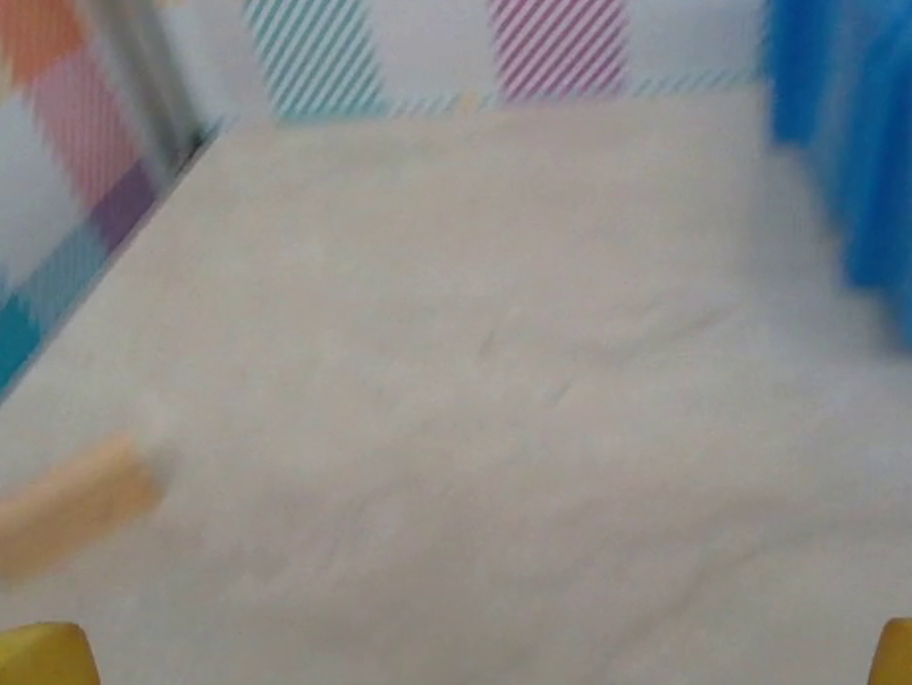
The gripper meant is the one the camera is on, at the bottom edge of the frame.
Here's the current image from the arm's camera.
**How far does the hand have to reach forward to get level with the pale wooden block?**
16.1 cm

**Left or right of the gripper: the pale wooden block?**
Left

